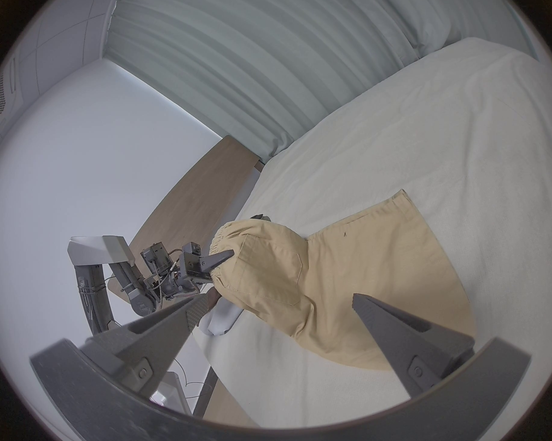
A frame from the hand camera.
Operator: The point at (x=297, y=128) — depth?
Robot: The depth is 114.9 cm.
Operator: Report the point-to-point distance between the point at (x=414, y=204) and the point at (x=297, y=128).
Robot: approx 118.5 cm
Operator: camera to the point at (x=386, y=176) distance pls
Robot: Somewhere near 29.6 cm.
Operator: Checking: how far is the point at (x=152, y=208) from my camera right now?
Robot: 87.5 cm from the camera.
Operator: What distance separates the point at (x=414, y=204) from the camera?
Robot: The depth is 21.1 cm.
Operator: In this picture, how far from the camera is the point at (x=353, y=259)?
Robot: Depth: 25.1 cm.
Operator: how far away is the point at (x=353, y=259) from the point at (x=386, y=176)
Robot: That's roughly 20.5 cm.
